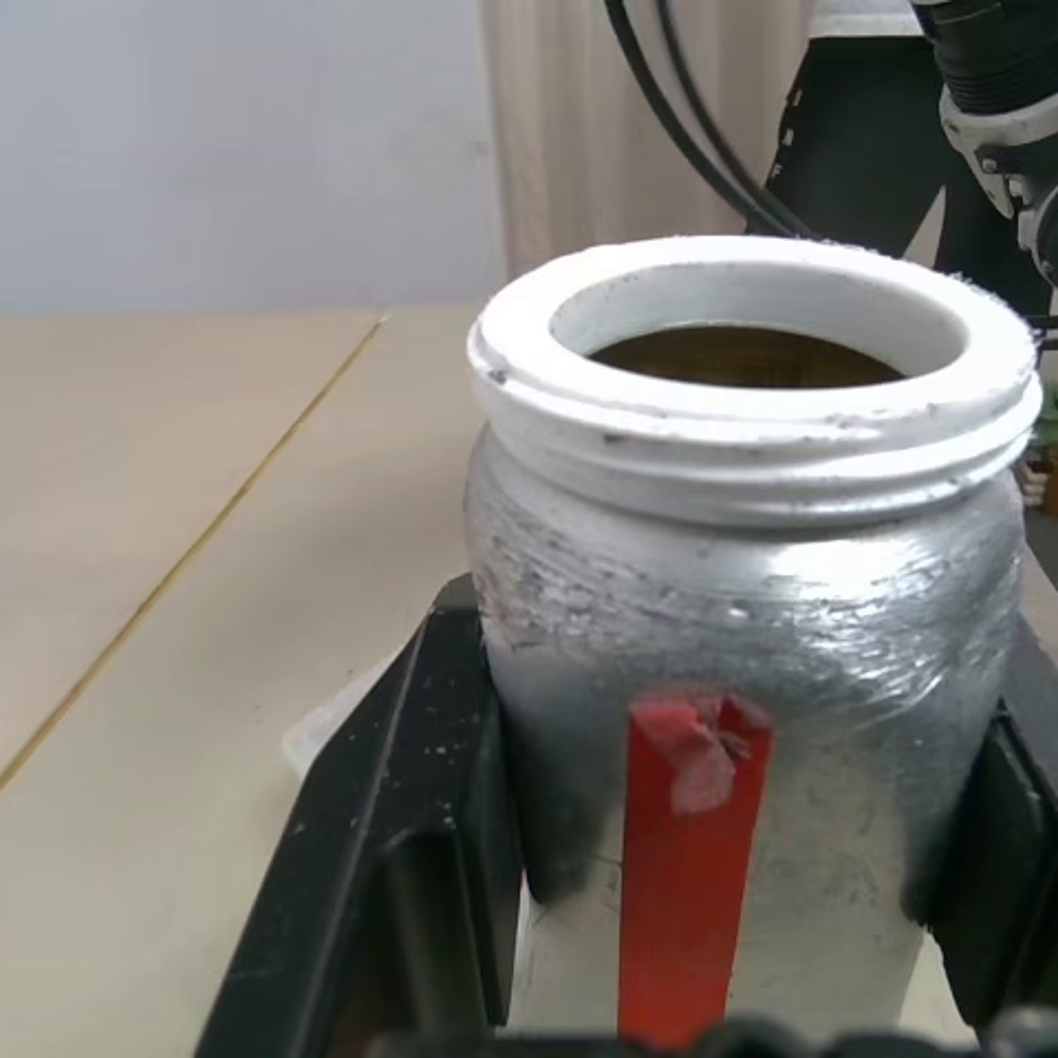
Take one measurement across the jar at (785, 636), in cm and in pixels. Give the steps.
Physical span ≈ 3.9 cm
Endpoints: (482, 628), (1011, 642)
Apparent span = √((1011 - 482)² + (642 - 628)²) = 529 px
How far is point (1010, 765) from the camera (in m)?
0.064
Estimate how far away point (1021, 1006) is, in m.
0.067
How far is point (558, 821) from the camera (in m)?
0.070
